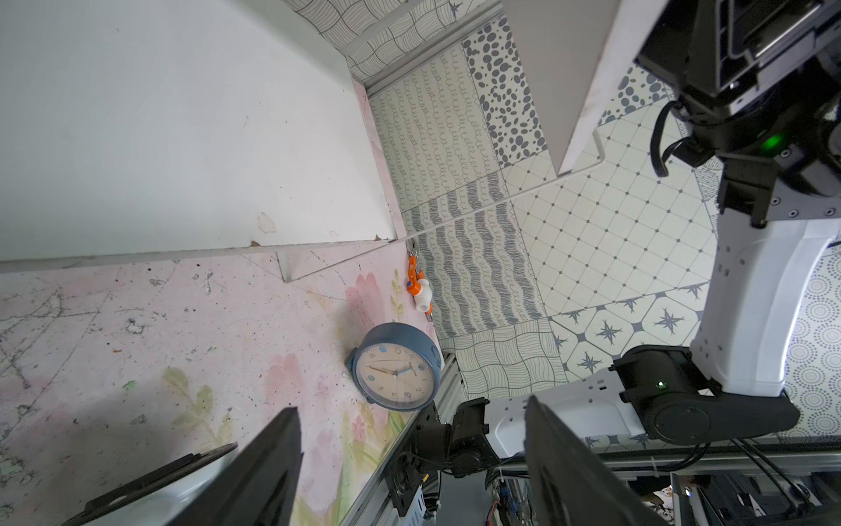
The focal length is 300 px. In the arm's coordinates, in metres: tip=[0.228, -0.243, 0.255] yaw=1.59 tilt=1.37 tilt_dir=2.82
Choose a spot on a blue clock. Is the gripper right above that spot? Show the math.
Blue clock: pixel (395, 360)
Spot straight below the gripper: (88, 474)
Error right in the picture ≈ 0.236 m
Error up in the picture ≈ 0.138 m
Picture right, in the arm's axes = (cos(yaw), sin(yaw)) = (cos(1.59), sin(1.59)) = (-0.019, 1.000)
Picture up, in the arm's axes = (-sin(yaw), cos(yaw)) = (-1.000, -0.019)
Move = error right * picture right + error up * picture up = 0.236 * (-0.019, 1.000) + 0.138 * (-1.000, -0.019) = (-0.142, 0.233) m
Target = tip + move = (0.228, -0.243) + (-0.142, 0.233) = (0.086, -0.010) m
Distance to move = sqrt((-0.142)^2 + 0.233^2) = 0.273 m
Lined up (within 0.02 m)? 0.273 >= 0.02, so no
